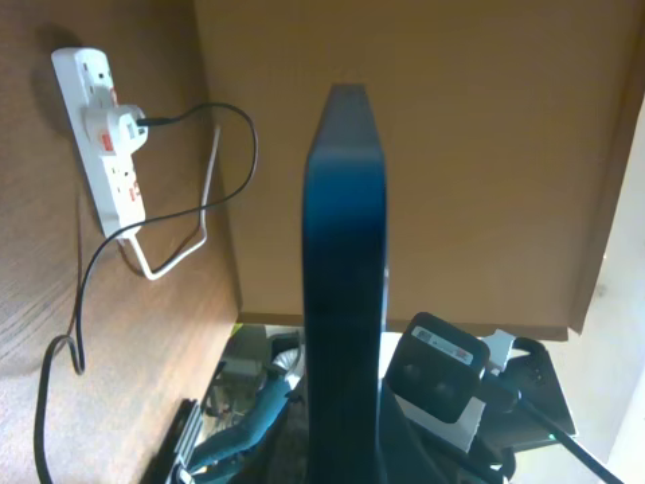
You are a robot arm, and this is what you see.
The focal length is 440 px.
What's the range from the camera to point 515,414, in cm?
26.1 centimeters
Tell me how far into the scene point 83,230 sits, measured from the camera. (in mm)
489 millimeters
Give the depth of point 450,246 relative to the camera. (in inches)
35.9 inches
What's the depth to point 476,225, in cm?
88.1 centimeters
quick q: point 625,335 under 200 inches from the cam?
Yes
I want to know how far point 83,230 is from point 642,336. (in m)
3.333 meters
